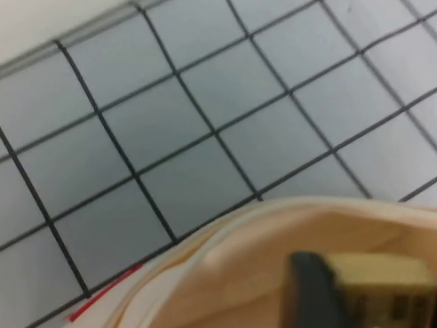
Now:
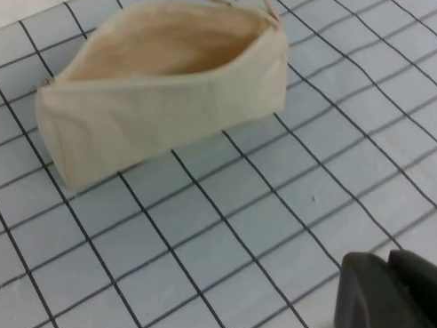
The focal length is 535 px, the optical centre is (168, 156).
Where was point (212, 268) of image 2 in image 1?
out of view
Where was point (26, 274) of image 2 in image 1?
out of view
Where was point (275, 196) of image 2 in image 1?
out of view
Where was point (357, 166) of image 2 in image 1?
out of view
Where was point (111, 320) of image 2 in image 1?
out of view
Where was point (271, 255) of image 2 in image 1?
out of view
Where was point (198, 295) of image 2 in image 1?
out of view
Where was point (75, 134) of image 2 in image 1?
out of view
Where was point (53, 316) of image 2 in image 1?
out of view
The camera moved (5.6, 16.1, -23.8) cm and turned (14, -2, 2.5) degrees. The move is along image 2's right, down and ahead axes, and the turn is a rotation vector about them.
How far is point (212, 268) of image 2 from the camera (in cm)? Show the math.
In image 1: out of view, so can't triangulate
Depth by eye ≈ 40.0 cm
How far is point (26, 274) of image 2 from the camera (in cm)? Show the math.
In image 1: out of view, so can't triangulate
Depth by eye ≈ 40.0 cm
